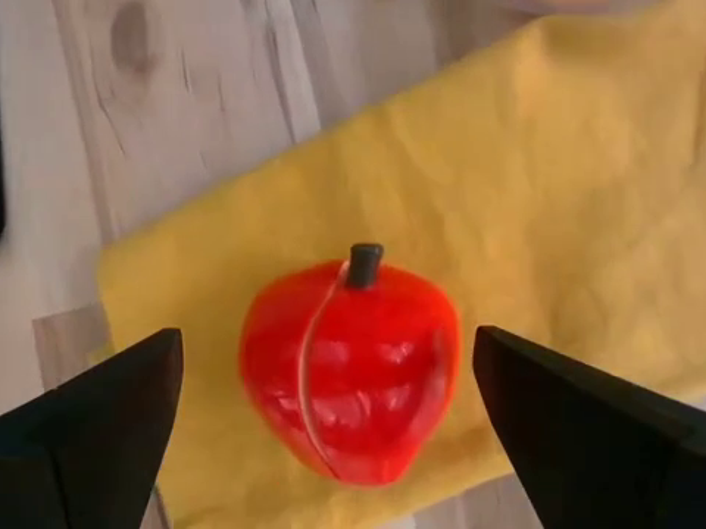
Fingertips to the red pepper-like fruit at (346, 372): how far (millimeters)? 8
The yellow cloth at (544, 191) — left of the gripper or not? No
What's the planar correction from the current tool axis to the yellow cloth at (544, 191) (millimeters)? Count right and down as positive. 67, -26
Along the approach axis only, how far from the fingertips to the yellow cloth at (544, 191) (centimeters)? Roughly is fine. 5
